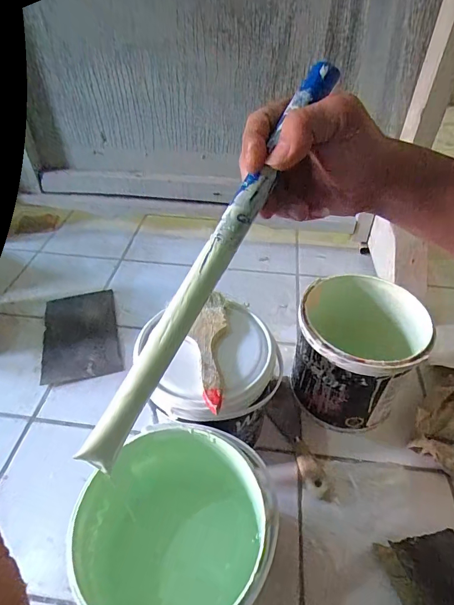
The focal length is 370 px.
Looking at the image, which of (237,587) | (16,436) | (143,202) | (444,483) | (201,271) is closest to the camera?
(201,271)

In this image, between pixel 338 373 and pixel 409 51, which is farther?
pixel 409 51

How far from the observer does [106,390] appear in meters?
0.642

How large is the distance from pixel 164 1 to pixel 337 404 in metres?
0.741

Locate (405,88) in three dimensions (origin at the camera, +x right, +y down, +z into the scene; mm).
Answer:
(375, -450, 774)

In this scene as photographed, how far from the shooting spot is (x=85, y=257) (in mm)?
920

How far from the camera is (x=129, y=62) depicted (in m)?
0.738

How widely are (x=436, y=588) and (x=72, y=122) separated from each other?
1044mm

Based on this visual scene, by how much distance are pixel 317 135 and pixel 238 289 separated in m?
0.619

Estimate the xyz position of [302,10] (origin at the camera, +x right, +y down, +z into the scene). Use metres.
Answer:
(0.135, -0.519, 0.654)

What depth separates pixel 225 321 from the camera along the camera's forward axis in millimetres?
483

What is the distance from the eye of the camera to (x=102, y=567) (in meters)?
0.383

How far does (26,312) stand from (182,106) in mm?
546

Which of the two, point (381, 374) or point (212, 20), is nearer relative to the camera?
point (381, 374)

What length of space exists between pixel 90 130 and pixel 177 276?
39.0 cm

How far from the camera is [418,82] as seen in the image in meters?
0.759

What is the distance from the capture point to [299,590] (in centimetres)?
44.8

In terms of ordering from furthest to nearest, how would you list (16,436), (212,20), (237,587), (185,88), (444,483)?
(185,88) > (212,20) > (16,436) > (444,483) > (237,587)

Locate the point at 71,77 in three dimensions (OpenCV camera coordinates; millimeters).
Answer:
(-328, -473, 776)

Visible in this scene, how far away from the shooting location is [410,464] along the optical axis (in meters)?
0.557

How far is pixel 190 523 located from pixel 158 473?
7.2 cm

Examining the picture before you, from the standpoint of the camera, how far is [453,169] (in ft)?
0.857
